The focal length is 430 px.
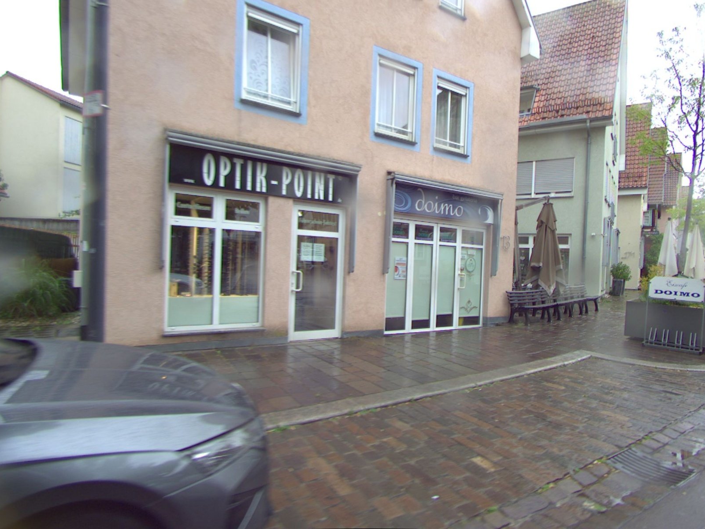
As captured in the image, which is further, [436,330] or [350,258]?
[436,330]

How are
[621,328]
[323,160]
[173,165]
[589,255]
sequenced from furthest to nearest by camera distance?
1. [589,255]
2. [621,328]
3. [323,160]
4. [173,165]

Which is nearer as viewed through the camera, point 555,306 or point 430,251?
point 430,251

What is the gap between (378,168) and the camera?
812cm

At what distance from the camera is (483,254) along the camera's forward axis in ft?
32.6

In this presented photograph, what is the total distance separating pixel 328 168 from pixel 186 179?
233cm

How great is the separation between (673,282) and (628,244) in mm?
20603

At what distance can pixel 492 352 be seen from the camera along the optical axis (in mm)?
9928

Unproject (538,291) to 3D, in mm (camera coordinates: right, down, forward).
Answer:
(4850, 677, 11131)

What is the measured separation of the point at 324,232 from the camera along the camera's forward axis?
763cm

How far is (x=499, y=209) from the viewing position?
9950 millimetres

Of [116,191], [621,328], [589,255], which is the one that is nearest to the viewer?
[116,191]

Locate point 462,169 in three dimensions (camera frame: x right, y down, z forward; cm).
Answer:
(242, -200, 942)

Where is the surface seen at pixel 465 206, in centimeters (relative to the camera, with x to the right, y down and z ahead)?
(247, -123, 941)

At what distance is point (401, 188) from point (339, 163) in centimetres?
157

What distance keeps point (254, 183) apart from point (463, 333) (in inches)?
209

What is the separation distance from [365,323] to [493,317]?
12.0 feet

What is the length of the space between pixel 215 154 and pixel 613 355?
6.88 metres

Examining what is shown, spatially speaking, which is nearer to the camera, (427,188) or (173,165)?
(173,165)

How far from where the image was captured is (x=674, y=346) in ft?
25.5

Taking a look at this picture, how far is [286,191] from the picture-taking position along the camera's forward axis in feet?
23.1

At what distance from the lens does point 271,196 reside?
6.99 metres

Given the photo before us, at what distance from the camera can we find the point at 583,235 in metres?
15.8
